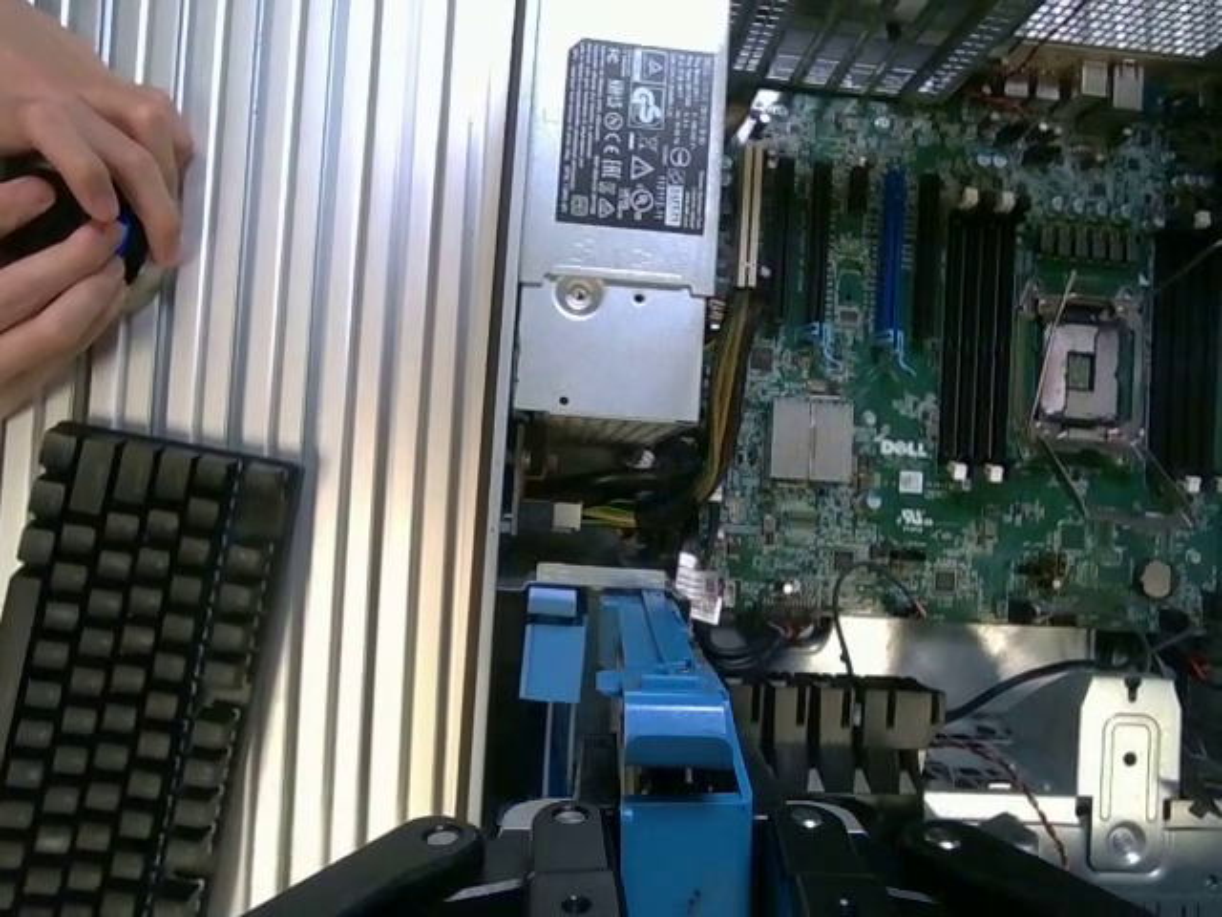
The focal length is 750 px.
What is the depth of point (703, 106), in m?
0.254
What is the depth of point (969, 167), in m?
0.410
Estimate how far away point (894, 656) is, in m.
0.416
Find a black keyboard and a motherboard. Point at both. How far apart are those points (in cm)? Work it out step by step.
Black keyboard: at (138, 602), depth ≈ 35.9 cm
Motherboard: at (982, 396), depth ≈ 40.6 cm
Offset across the image ≈ 44.2 cm
Depth offset = 40.6 - 35.9 = 4.7 cm
Straight-line distance = √(offset across the image² + depth offset²) = √(44.2² + 4.7²) = 44.4 cm
